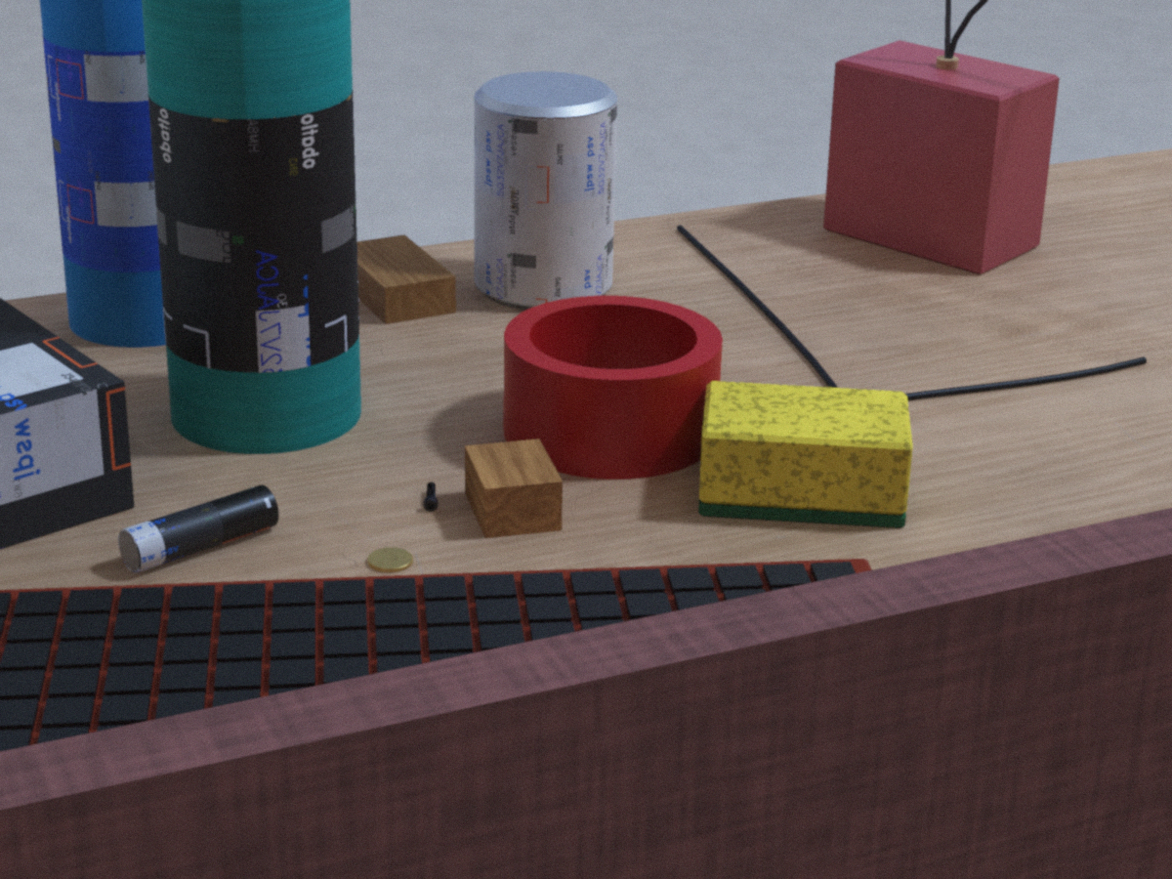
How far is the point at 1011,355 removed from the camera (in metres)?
1.068

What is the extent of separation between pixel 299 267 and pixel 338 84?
80 millimetres

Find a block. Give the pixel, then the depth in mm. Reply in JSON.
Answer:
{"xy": [513, 488], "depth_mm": 873}

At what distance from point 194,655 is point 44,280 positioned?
7.010 feet

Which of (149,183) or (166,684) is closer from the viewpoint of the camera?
(166,684)

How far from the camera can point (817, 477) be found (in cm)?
88.7

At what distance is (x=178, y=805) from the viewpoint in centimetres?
42.3

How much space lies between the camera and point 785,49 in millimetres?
3930

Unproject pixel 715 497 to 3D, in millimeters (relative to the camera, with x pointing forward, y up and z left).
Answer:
(896, -25, -55)

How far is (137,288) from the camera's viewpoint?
40.93 inches

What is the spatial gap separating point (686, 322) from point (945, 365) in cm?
15.8

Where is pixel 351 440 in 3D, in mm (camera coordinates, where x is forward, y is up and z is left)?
(961, -1, 107)

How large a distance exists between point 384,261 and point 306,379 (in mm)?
187

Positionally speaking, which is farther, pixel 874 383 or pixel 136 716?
pixel 874 383

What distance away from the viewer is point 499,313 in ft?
3.619

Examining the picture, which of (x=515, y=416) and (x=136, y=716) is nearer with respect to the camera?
(x=136, y=716)

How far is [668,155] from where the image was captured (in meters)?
3.336

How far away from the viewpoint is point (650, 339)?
0.992 metres
